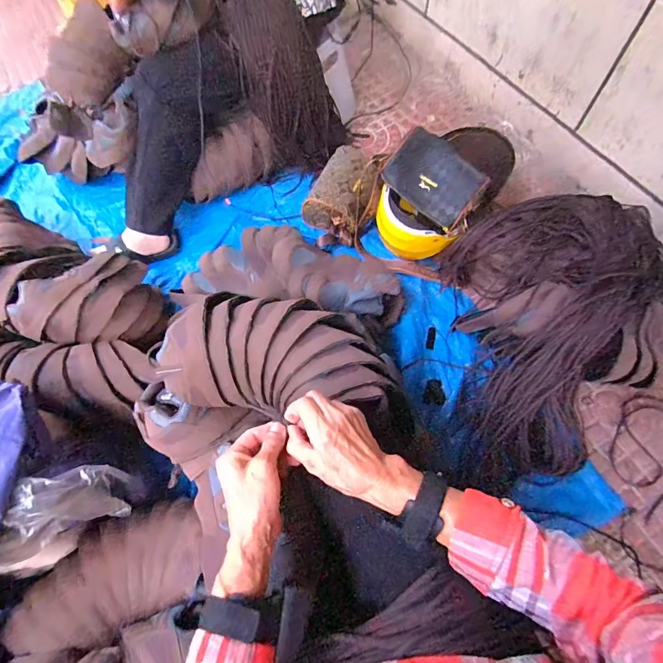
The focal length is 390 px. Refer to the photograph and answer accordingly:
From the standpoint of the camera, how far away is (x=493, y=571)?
320 millimetres

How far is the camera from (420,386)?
2.837ft

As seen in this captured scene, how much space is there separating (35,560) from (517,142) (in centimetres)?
153.7

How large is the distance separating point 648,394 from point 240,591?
3.150 feet

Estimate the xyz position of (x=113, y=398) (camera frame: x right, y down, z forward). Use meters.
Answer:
(-0.416, 0.128, 0.745)

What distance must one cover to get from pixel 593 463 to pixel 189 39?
4.168ft

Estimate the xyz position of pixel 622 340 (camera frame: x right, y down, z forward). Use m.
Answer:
(0.532, 0.016, 0.714)

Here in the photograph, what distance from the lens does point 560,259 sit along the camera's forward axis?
2.771 ft

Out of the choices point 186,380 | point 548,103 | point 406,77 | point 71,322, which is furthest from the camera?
point 406,77

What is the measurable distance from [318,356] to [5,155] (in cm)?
142.7

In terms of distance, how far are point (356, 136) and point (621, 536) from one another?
3.965ft

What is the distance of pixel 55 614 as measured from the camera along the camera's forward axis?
1.951 feet

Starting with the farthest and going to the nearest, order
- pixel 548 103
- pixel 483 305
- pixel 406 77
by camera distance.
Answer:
pixel 406 77 → pixel 548 103 → pixel 483 305

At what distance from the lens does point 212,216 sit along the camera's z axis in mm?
1133

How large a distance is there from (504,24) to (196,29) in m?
0.82

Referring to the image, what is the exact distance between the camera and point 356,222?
993mm

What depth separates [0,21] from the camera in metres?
1.78

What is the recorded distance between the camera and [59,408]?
71.9 centimetres

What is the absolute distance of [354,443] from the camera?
373 mm

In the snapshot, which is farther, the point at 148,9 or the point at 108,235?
the point at 108,235

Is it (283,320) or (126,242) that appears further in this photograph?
(126,242)

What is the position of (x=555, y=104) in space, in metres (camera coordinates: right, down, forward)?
(0.605, -0.614, 1.056)

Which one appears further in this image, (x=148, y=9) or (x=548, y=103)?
(x=548, y=103)
